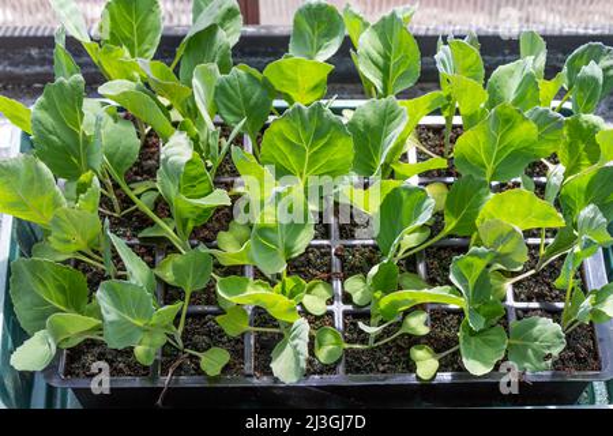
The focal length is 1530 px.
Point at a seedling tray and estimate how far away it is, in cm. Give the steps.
Pixel: (342, 379)
Edges: (48, 371), (612, 334)
Span in pixels = √((612 - 48)² + (371 - 334)²) = 565 px
Actual span ≈ 36.4 cm
Distance from the camera = focal length · actual span / span in pixels = 1530 · 36.4 / 565 = 98.6 cm
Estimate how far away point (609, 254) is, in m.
1.082
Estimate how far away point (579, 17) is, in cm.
132.6
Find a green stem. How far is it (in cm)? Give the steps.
Pixel: (150, 213)
Edges: (105, 161), (185, 251)
Span in pixels = √((185 - 105)² + (251 - 161)²) = 120 px
Actual span ≈ 7.9 cm
Distance from the camera = focal length · actual span / span in pixels = 1530 · 7.9 / 120 = 100.7 cm
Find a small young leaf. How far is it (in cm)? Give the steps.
Pixel: (308, 143)
Edges: (262, 141), (352, 146)
Span in pixels = √((352 - 262)² + (146 - 141)²) = 90 px
Actual span ≈ 5.6 cm
Distance from the camera = focal length · actual span / span in pixels = 1530 · 5.6 / 90 = 95.2 cm
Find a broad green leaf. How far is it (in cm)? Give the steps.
Pixel: (63, 130)
Edges: (56, 81), (71, 177)
Span in pixels = √((71 - 56)² + (177 - 81)²) = 97 px
Actual span ≈ 6.2 cm
Distance from the camera = focal length · actual span / span in pixels = 1530 · 6.2 / 97 = 97.8 cm
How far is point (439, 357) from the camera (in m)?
0.978
